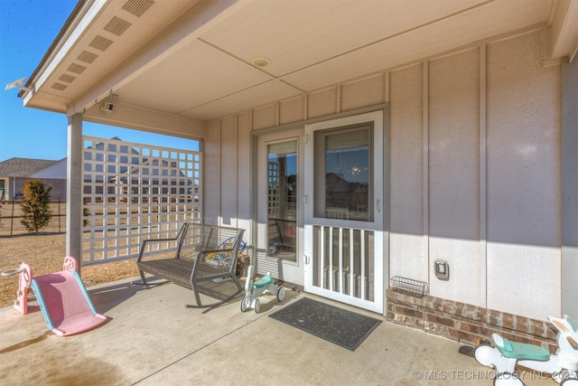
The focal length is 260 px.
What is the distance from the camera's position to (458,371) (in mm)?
1953

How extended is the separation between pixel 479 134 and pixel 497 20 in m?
0.91

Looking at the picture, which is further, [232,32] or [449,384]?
[232,32]

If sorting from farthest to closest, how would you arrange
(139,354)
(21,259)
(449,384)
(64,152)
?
(21,259), (64,152), (139,354), (449,384)

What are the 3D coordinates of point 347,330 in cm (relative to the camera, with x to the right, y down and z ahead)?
(58, 137, 257)

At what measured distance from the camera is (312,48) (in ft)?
8.14

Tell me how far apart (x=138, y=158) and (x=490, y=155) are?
4952mm

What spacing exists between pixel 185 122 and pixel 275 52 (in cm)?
286

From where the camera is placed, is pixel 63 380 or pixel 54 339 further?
pixel 54 339

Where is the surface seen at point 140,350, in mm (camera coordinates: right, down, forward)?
(-1289, 1363, 2232)

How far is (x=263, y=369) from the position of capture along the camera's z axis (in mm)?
1986

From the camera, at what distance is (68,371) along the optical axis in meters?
1.96

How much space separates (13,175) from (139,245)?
24313mm

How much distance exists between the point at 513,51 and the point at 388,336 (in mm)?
2800

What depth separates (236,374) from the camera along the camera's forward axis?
1.92m

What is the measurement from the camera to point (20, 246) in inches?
272

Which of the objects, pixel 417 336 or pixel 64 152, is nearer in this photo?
pixel 417 336

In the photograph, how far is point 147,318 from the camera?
9.21ft

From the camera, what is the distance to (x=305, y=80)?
3.21 metres

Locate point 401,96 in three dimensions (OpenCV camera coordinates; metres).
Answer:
(1.24, -1.06, 2.83)

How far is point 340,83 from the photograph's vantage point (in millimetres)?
3250

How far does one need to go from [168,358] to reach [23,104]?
3983 mm

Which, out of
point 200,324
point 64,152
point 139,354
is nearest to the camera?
point 139,354
